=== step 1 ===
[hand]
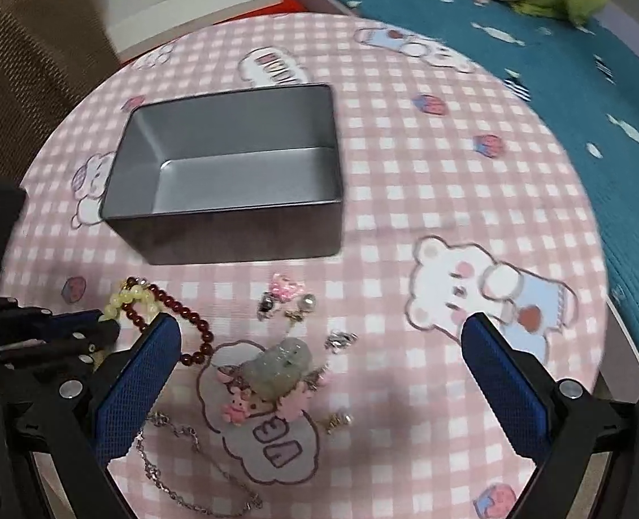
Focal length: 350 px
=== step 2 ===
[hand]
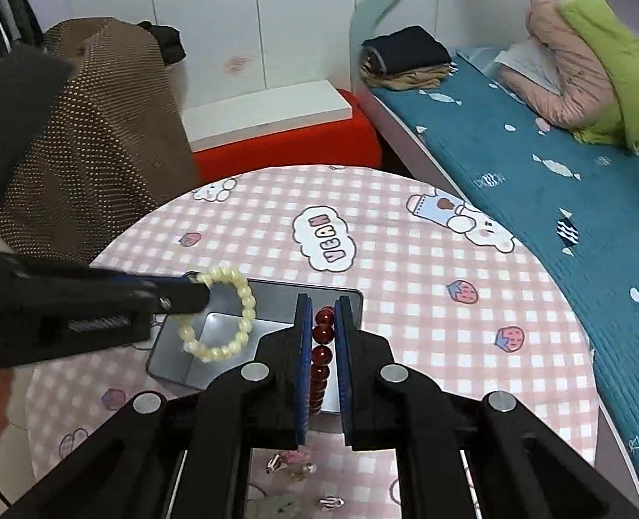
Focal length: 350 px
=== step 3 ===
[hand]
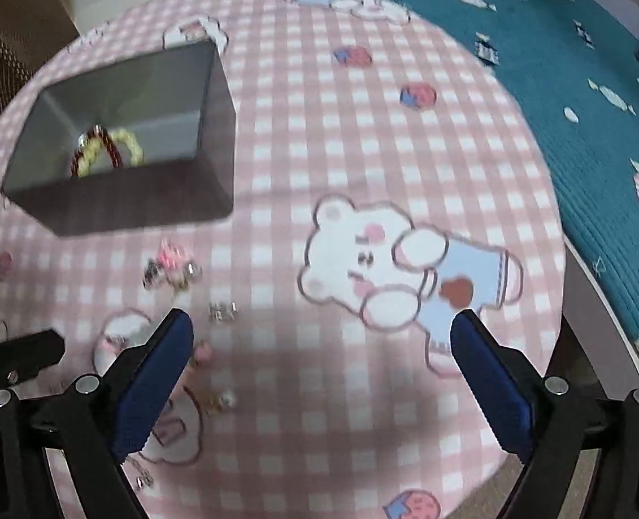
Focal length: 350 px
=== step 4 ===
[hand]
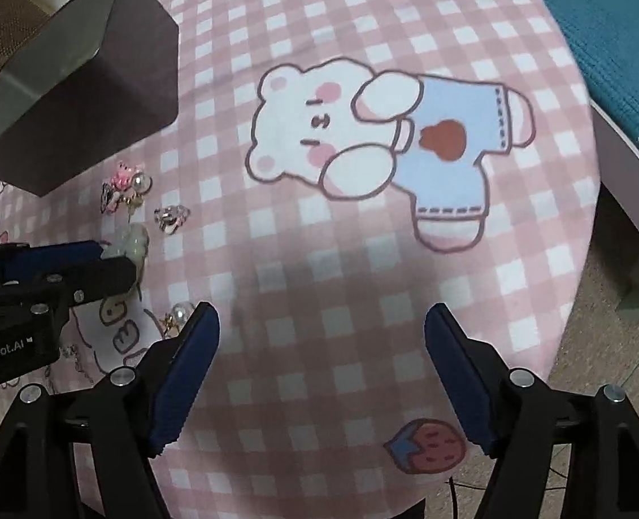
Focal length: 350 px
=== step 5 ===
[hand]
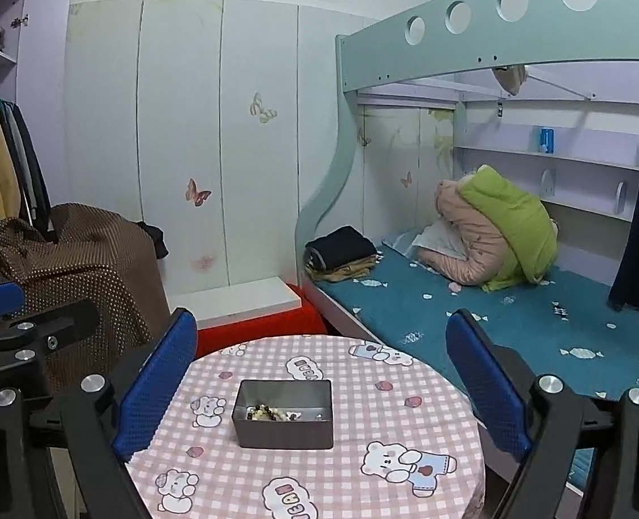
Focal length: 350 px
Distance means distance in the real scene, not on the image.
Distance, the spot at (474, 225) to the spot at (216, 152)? 49.7 in
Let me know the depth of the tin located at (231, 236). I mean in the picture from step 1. 7.8 in
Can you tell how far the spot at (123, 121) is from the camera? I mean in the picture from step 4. 6.2 in
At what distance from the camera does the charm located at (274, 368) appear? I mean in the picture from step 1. 8.0 in
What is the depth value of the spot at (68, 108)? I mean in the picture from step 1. 20.3 in
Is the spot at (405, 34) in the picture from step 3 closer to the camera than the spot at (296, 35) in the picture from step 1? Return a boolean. true
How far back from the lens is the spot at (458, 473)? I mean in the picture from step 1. 6.9 in
